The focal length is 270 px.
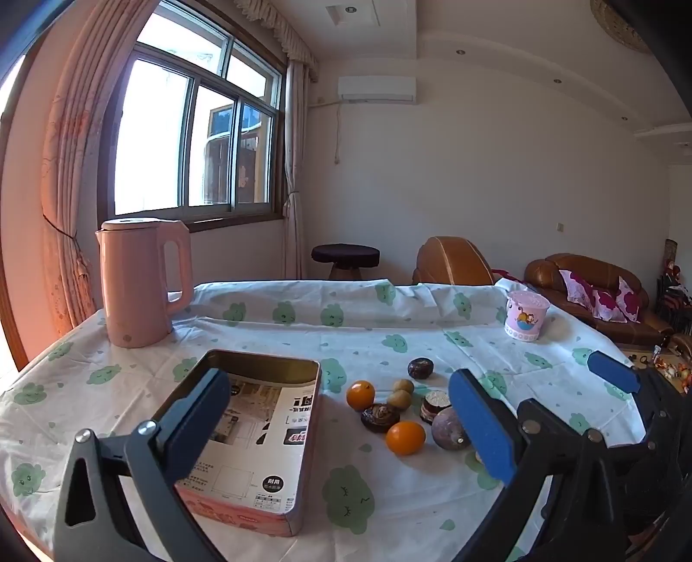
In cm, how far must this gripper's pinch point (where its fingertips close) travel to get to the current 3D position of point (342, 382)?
22.4

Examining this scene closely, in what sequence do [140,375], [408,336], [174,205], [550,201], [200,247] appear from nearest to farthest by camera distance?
1. [140,375]
2. [408,336]
3. [174,205]
4. [200,247]
5. [550,201]

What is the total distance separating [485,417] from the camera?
0.257 ft

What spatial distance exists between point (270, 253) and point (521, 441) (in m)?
2.34

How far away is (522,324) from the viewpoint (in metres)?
0.44

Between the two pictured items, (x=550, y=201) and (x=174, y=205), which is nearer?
(x=174, y=205)

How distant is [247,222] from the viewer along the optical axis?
1853 millimetres

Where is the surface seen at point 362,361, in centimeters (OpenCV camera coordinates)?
(3.6, 9.8, 39.0)

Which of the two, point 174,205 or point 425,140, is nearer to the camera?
point 174,205

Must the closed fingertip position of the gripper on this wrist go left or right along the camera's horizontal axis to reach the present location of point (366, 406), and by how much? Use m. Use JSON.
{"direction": "right", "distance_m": 0.031}

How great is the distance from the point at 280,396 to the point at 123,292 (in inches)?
12.49

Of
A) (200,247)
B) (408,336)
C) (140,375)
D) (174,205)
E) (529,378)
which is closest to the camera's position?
(140,375)

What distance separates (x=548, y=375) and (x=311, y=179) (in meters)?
2.64

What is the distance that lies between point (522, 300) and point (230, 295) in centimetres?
59.8

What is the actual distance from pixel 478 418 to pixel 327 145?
2.80 metres

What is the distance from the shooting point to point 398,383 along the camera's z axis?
1.023 ft

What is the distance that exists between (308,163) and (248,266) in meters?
1.31

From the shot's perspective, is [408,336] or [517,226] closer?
[408,336]

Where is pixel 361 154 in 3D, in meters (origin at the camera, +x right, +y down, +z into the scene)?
(0.226, -1.408, 2.352)

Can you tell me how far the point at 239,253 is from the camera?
183.0 cm

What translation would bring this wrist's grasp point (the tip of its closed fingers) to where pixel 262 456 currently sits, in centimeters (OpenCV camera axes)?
(-7.3, 12.0, 8.4)

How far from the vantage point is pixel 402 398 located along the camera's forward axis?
28.3 cm

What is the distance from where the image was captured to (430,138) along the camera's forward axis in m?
2.14

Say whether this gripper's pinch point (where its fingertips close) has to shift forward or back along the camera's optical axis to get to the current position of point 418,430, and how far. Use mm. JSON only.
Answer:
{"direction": "forward", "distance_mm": 95}

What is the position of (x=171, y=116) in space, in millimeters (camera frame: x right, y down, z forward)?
(-950, -1019, 1012)

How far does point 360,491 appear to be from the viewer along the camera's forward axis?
0.18 meters

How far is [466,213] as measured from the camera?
2290mm
